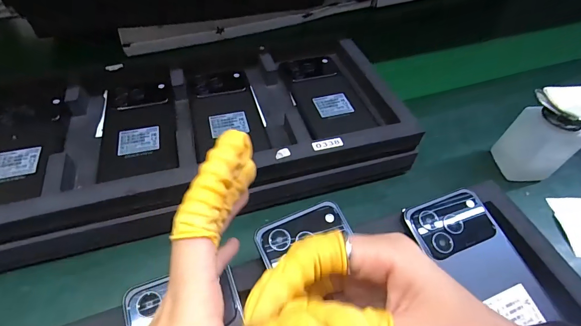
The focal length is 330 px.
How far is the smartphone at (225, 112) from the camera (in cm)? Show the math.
Edges: (241, 71), (255, 151)
Actual span parallel to the image plane ≈ 9.6 cm
Apparent span = √((255 − 241)² + (151 − 71)²) = 81 px
Depth = focal length × actual span / apparent span = 330 × 9.6 / 81 = 39.1 cm
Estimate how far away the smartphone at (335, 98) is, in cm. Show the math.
Edges: (279, 64), (380, 124)
Actual span parallel to the image plane ≈ 14.4 cm
Apparent span = √((380 − 279)² + (124 − 64)²) = 117 px
Depth = focal length × actual span / apparent span = 330 × 14.4 / 117 = 40.6 cm
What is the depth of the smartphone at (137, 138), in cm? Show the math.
Edges: (138, 84), (137, 175)
Actual span parallel to the image plane ≈ 10.1 cm
Apparent span = √((138 − 137)² + (175 − 84)²) = 91 px
Depth = focal length × actual span / apparent span = 330 × 10.1 / 91 = 36.6 cm
